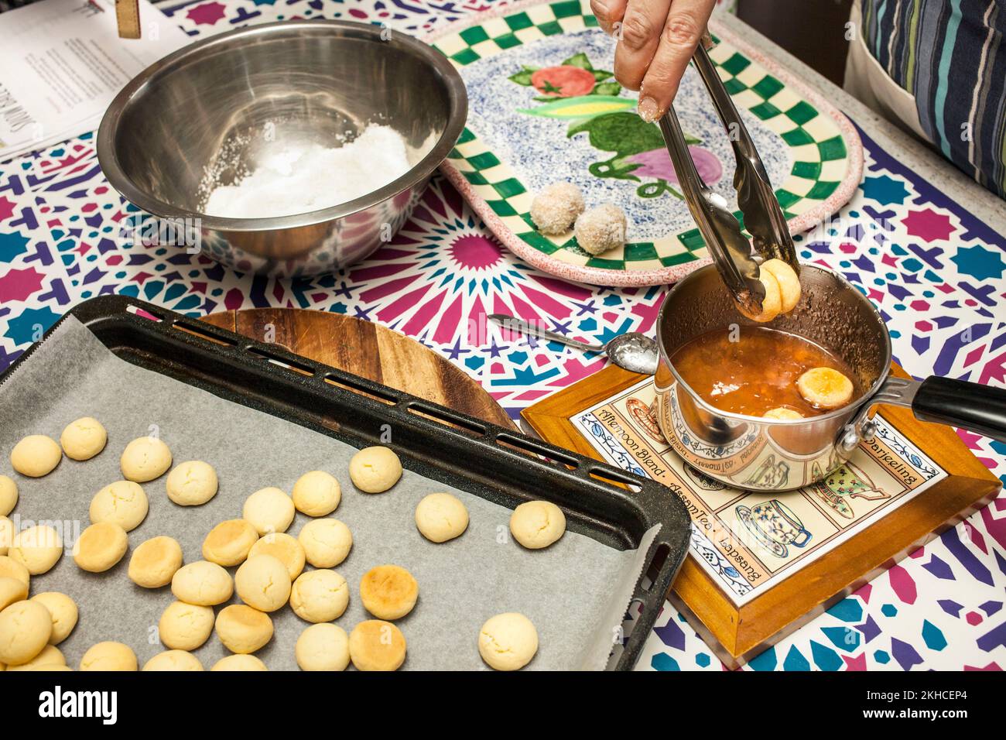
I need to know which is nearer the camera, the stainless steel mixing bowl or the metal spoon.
The metal spoon.
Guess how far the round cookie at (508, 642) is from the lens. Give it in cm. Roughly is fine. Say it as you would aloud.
Sixty-eight centimetres.
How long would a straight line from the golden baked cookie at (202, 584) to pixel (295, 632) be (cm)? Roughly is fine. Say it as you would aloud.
Six centimetres.
